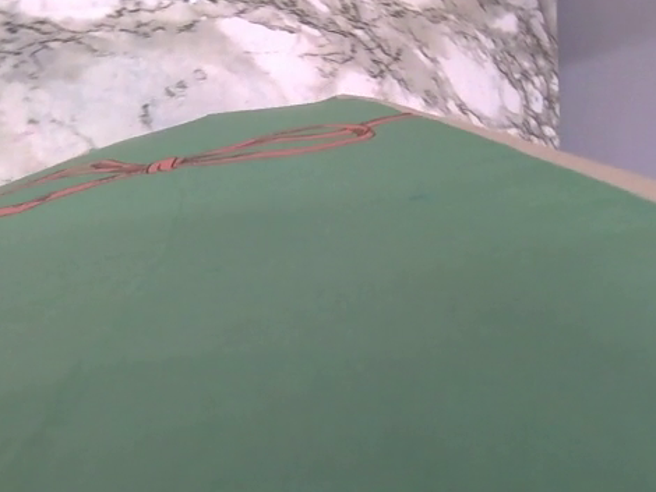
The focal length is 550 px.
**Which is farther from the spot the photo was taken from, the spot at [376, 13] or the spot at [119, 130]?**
the spot at [376, 13]

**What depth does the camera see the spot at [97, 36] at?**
approximately 22.9 cm

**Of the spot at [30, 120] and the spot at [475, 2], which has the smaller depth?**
the spot at [30, 120]

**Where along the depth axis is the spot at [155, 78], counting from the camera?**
approximately 24.5 cm

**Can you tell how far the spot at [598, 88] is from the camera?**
approximately 52.2 cm

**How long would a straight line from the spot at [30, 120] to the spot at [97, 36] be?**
approximately 4.6 cm

